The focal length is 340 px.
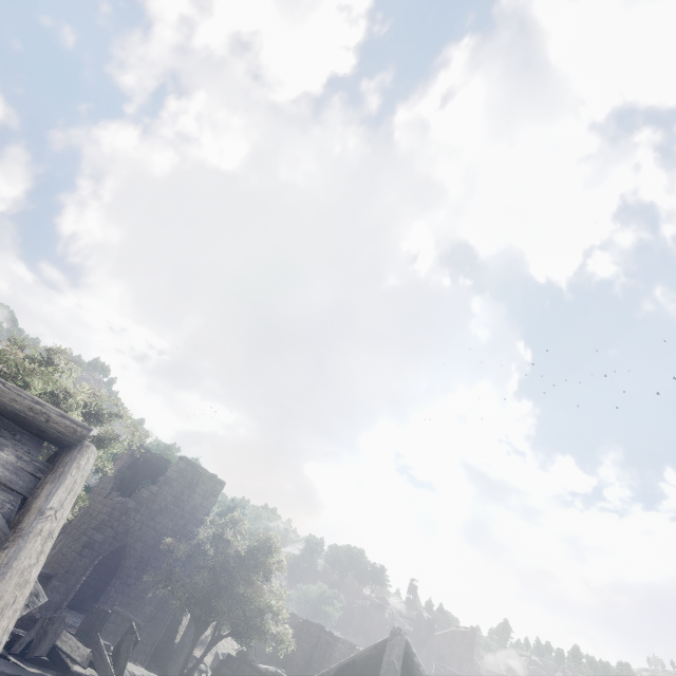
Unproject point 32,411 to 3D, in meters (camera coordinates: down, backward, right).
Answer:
(1.06, -4.87, -4.40)

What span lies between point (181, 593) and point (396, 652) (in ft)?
41.8

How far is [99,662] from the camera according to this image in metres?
6.68

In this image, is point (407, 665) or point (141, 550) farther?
point (141, 550)

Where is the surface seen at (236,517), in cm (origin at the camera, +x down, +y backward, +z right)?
(991, -1870, -564)

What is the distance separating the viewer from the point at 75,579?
60.2 ft

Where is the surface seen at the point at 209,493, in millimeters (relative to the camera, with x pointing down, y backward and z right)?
(11336, -24594, -9338)

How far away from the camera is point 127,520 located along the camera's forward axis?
2059cm

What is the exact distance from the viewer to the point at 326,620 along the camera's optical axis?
77125mm

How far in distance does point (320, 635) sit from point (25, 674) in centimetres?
2425

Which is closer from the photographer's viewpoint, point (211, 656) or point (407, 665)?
point (407, 665)

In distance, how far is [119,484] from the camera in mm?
23156

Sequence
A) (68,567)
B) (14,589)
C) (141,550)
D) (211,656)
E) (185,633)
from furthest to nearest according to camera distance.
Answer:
(211,656)
(185,633)
(141,550)
(68,567)
(14,589)

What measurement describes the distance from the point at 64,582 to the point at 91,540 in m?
2.02

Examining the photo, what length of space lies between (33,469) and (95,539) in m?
20.3

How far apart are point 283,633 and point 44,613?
12087 mm

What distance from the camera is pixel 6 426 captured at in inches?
182

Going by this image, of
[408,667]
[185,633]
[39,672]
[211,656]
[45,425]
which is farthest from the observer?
[211,656]

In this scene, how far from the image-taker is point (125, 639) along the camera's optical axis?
759cm

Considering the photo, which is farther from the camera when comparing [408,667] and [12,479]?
[408,667]

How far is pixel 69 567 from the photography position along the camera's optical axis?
59.9ft

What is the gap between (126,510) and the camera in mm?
20656

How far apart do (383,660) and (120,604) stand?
19.5 meters
